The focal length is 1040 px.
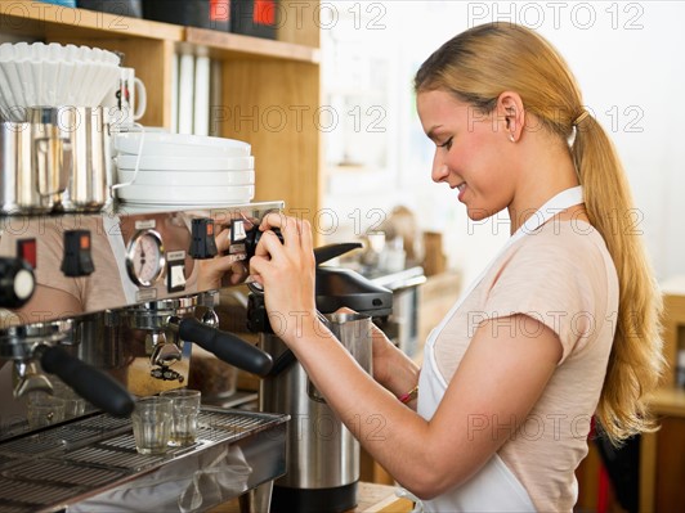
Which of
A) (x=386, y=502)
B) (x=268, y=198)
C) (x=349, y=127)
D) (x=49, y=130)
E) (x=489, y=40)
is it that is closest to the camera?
(x=49, y=130)

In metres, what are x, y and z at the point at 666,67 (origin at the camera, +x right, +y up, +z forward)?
(1.45, 0.85, 4.69)

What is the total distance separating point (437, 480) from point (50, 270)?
501 mm

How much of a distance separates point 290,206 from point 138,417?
3.05ft

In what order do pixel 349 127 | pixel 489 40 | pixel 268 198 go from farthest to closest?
1. pixel 349 127
2. pixel 268 198
3. pixel 489 40

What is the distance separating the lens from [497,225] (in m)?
4.56

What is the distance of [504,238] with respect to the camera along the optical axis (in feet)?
16.5

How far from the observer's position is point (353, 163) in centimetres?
445

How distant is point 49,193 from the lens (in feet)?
3.54

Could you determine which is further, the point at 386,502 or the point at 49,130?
the point at 386,502

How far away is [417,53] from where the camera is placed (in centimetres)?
505

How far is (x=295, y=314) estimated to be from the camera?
1.27 metres

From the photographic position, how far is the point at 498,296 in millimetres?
1210

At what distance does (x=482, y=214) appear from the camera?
1313 mm

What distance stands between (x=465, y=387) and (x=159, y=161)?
456 mm

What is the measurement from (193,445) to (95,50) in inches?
20.0

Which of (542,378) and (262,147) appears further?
(262,147)

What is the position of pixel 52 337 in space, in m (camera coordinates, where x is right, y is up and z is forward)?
(-0.30, -0.08, 1.08)

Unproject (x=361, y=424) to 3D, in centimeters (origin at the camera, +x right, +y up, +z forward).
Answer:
(2, -20, 123)

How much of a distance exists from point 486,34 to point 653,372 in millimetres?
504

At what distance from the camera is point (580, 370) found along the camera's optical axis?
1.27 meters

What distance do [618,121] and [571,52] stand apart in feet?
1.36

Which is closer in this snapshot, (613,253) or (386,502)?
(613,253)
